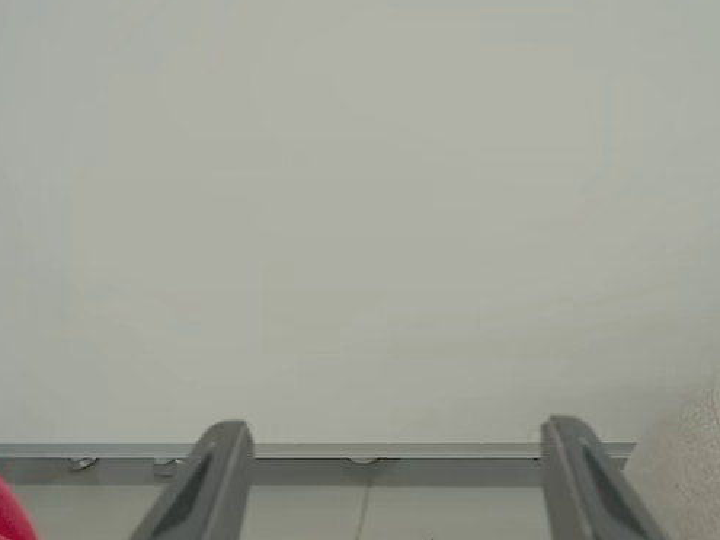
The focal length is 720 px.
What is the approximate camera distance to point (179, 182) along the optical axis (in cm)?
66.7

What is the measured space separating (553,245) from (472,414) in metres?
0.20

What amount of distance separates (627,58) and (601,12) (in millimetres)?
42

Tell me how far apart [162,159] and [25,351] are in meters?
0.28

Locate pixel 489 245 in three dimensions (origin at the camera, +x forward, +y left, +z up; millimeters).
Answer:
(661, -120, 21)

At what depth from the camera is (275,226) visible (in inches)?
26.61

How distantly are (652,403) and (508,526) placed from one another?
8.00 inches

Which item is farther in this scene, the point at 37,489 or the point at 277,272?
the point at 37,489

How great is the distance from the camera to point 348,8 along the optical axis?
1.938 feet

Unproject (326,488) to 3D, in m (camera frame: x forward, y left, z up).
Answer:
(0.827, 0.040, -0.262)

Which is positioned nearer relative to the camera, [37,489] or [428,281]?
[428,281]

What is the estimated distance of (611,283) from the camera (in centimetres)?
66.4

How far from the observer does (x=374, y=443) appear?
2.538 ft

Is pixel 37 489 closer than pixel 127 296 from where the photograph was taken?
No

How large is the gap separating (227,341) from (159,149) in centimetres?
20.0

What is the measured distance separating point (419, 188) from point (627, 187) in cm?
18.1

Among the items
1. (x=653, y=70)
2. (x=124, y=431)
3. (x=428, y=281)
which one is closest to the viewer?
(x=653, y=70)

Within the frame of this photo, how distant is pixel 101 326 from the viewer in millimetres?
745

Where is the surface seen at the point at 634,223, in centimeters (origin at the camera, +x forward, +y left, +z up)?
(63.8, -24.6, 4.1)

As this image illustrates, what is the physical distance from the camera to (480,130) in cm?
61.9

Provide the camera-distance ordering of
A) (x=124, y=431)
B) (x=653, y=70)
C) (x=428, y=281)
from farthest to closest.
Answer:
(x=124, y=431), (x=428, y=281), (x=653, y=70)

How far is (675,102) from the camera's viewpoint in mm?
593

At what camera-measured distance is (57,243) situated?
2.328 ft
